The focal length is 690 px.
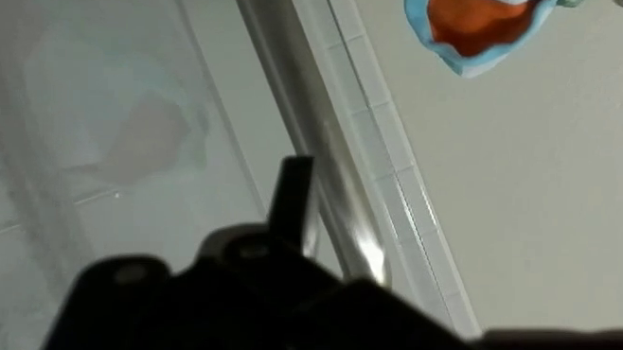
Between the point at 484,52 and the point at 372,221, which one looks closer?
the point at 372,221

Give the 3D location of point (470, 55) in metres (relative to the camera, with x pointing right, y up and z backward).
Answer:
(0.132, 0.099, -0.562)

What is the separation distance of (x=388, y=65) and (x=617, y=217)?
0.44m

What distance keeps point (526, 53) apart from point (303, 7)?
13.91 inches

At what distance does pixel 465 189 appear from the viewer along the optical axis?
1108mm

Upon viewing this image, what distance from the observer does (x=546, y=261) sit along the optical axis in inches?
44.05

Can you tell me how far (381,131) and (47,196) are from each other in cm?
84.3

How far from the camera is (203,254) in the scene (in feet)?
0.40

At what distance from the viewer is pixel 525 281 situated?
1.13 m

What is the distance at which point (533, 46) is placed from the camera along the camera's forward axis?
3.401 feet

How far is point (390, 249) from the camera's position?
3.716ft

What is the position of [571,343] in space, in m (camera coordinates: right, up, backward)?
(0.036, -0.023, -0.096)

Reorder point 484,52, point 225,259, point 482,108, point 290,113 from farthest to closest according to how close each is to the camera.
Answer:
point 482,108 → point 484,52 → point 290,113 → point 225,259

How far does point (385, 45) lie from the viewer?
1064 mm

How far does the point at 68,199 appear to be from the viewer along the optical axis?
281 millimetres

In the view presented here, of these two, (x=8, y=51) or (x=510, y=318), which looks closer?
(x=8, y=51)

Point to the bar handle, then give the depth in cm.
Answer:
(268, 8), 23.8 cm

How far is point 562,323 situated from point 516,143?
1.033 feet
